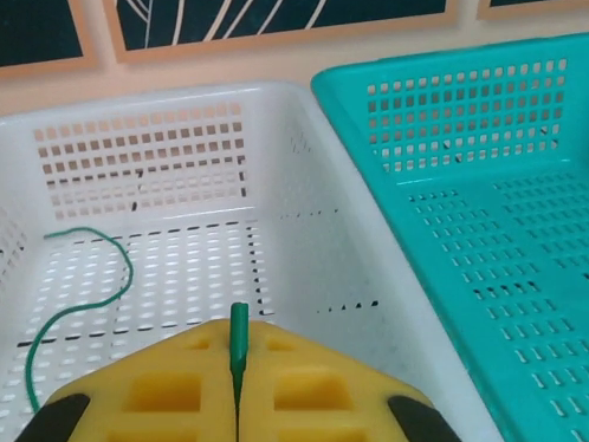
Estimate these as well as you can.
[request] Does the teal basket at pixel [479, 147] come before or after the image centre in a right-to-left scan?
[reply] Before.
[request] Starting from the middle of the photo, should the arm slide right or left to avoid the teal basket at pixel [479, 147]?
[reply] Left.
